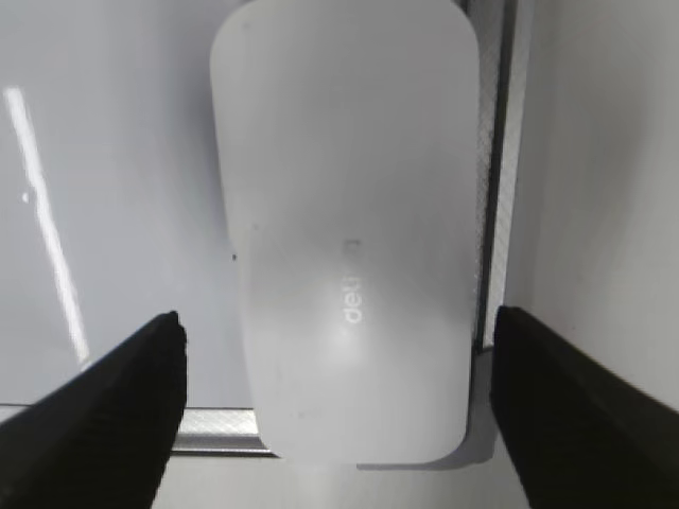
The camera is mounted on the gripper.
> For this image, determine the depth of the surface at <591, 450>. Answer in m. A rough figure will do. Number only.
0.08
> Verify: the surface at <59, 397> has smaller depth from the camera than the surface at <209, 300>. (Y/N)
Y
> What's the depth to the surface at <168, 297>, in m? A rough figure will do. Number only.
0.18
